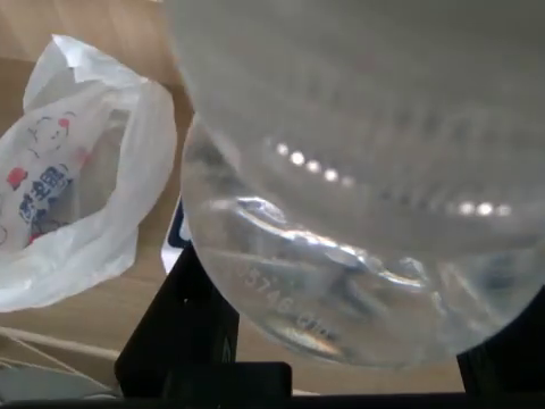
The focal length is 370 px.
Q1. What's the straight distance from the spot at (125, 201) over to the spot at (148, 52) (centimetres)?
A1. 28.9

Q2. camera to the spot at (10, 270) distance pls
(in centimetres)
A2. 42.3

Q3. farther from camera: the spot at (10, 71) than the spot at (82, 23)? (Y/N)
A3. Y

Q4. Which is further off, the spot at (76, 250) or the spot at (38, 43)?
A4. spot at (38, 43)

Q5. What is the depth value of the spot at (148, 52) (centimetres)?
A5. 63.8

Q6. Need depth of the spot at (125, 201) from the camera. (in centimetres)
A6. 49.5

